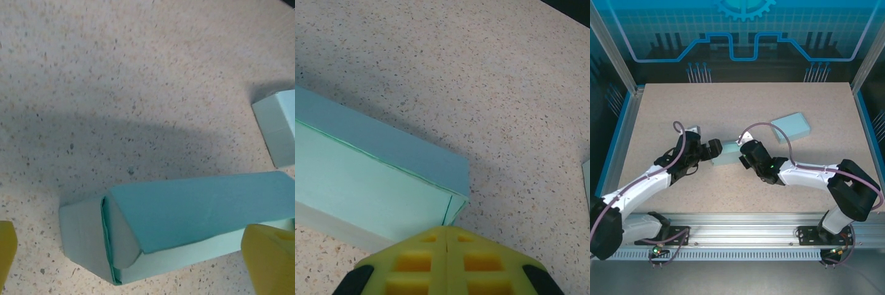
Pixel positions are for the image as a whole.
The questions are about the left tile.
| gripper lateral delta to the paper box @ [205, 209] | Right 1.7in. |
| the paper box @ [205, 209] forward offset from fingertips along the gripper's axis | 1.3in. |
